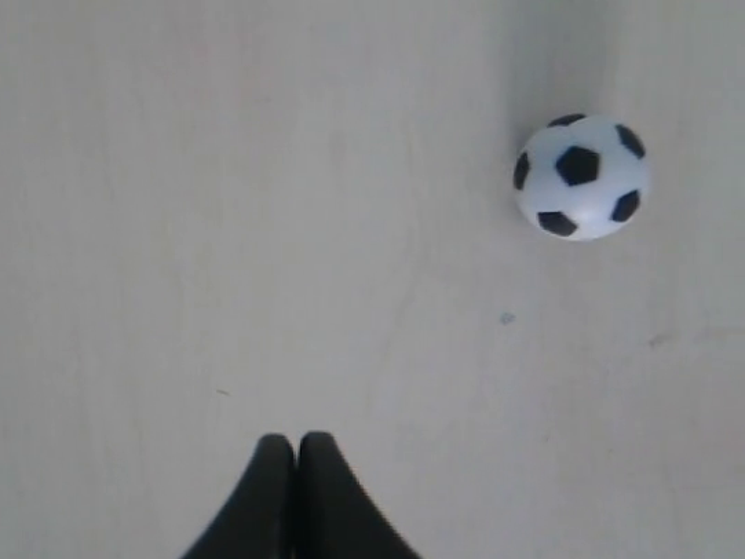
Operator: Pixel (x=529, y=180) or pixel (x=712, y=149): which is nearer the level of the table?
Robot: pixel (x=712, y=149)
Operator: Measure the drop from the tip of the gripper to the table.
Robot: roughly 3.7 inches
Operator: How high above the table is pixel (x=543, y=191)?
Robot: roughly 1.0 inches
